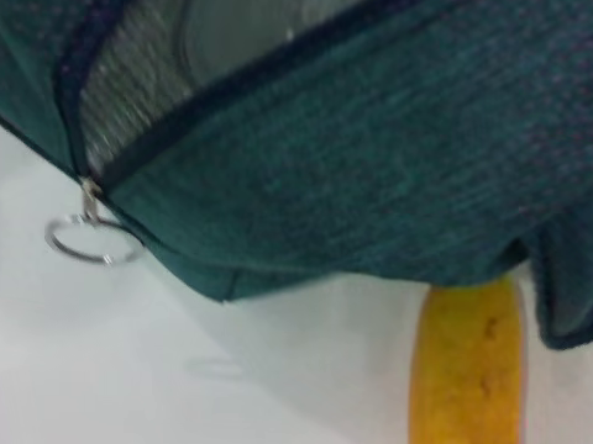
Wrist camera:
<question>What's the z-distance of point (261, 342) from the camera? A rough figure will do.</question>
<answer>27 cm.</answer>
<question>what depth is point (77, 379) at
A rough figure will do.</question>
<answer>27 cm.</answer>
<question>What depth does the camera see point (12, 381) at? A rough figure will do.</question>
<answer>28 cm.</answer>
<question>what depth is point (16, 321) at
A rough figure will do.</question>
<answer>28 cm.</answer>
<question>Please report the distance between the lens and point (129, 244). A rough figure will do.</question>
<answer>28 cm.</answer>
